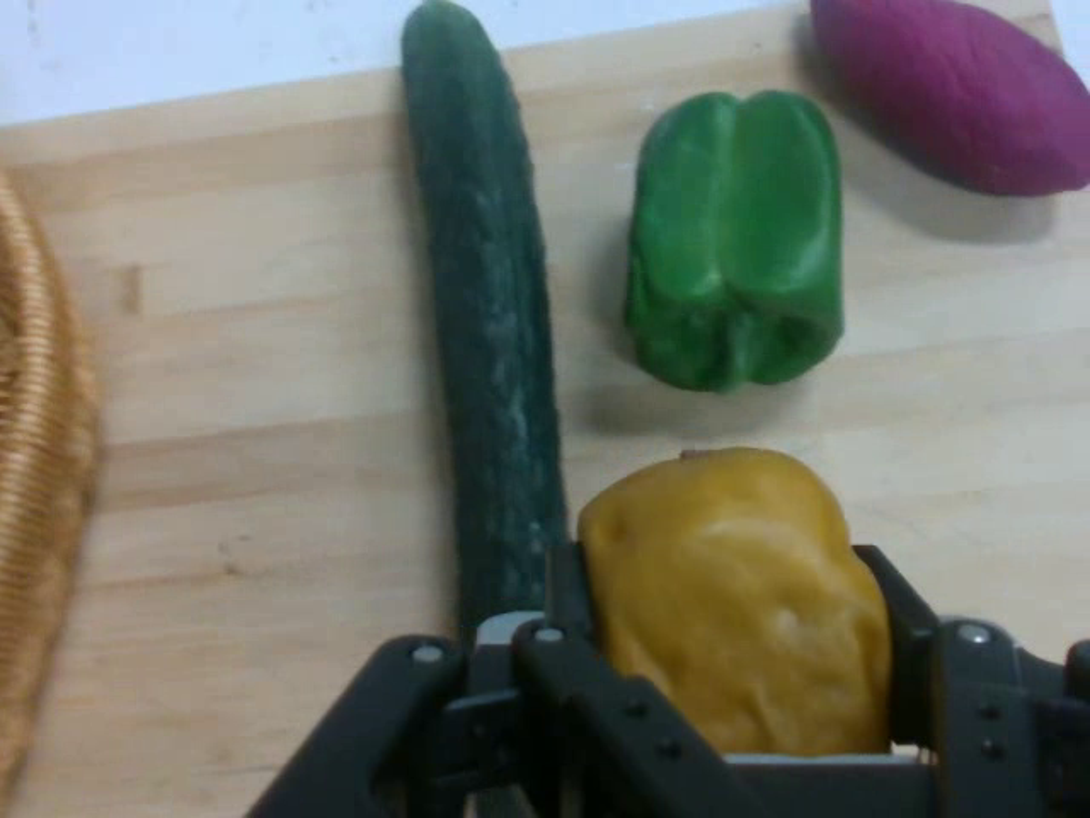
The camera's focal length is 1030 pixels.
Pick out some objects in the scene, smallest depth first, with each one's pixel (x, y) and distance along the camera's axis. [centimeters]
- green bell pepper: [734, 273]; 28.2 cm
- wicker basket: [48, 416]; 28.4 cm
- purple sweet potato: [971, 94]; 31.7 cm
- green cucumber: [470, 147]; 32.7 cm

